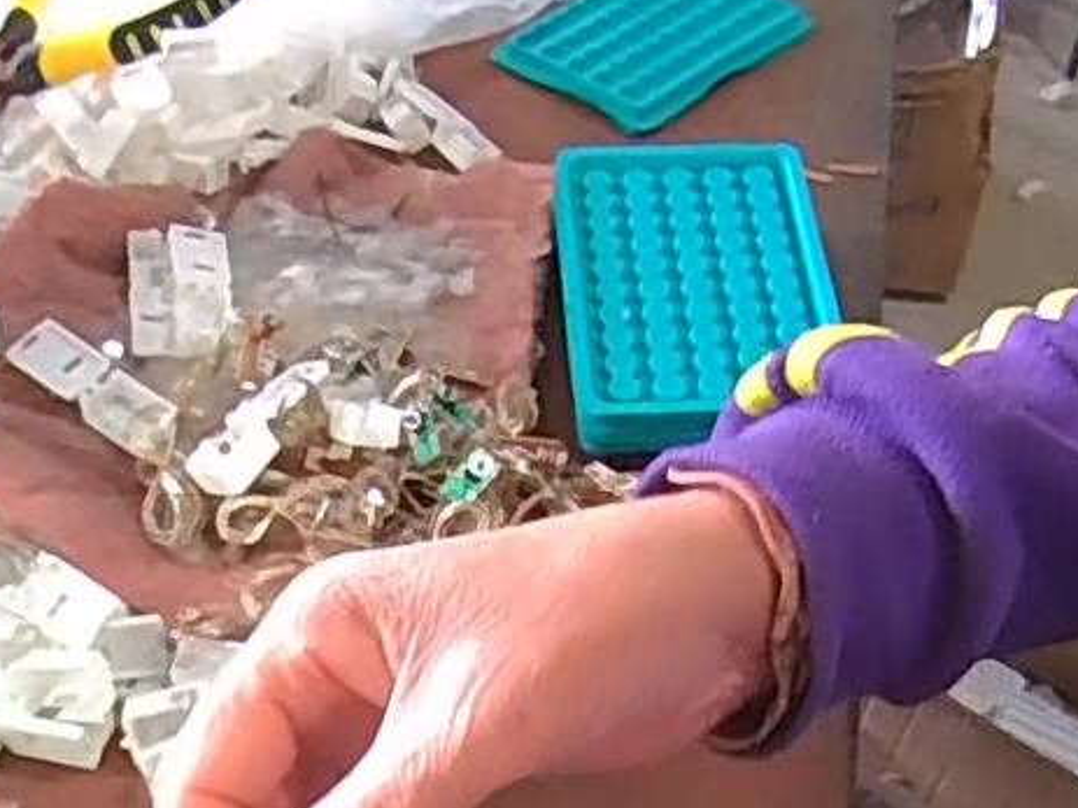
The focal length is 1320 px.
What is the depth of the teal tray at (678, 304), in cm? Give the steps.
Endpoints: (642, 144), (642, 463)
Physical size ≈ 11.9 cm
Apparent size = 463 - 144 = 319 px
Distance from the camera = focal length * physical size / apparent size = 1320 * 11.9 / 319 = 49.2 cm
